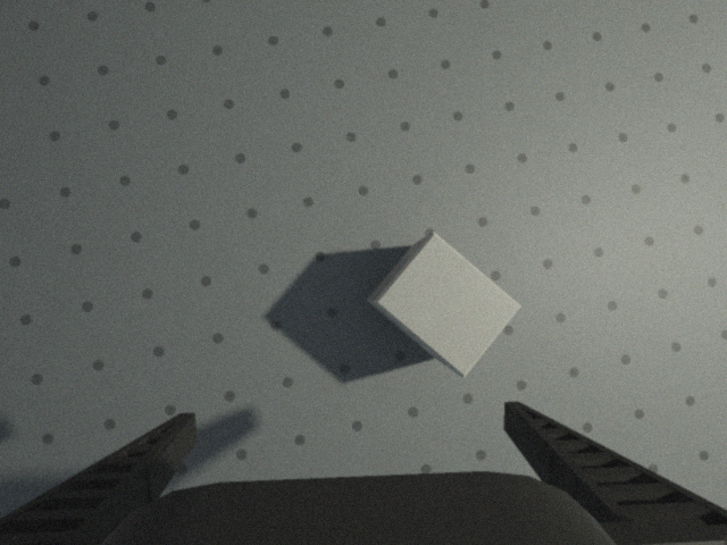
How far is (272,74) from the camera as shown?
0.228 m

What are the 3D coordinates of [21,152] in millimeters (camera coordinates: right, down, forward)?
(-201, -70, 217)

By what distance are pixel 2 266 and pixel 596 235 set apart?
1.171ft

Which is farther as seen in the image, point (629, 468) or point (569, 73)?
point (569, 73)

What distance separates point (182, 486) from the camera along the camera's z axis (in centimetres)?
21.2

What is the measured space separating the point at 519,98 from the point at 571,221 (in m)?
0.086

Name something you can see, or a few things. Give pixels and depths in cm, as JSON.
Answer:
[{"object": "block", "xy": [444, 303], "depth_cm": 17.3}]

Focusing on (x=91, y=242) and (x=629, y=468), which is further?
(x=91, y=242)

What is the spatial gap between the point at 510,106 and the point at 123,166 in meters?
0.241

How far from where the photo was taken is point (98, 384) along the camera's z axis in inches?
8.38

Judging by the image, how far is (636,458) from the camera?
228 millimetres

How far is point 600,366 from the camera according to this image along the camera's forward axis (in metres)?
0.230

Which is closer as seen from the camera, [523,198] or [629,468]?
[629,468]

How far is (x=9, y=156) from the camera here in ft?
0.712

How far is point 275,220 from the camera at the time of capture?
0.734 feet

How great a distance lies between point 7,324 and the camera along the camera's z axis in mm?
212

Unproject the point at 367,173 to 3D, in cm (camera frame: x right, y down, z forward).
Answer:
(0.2, -6.1, 22.8)

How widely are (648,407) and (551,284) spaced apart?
3.81 inches
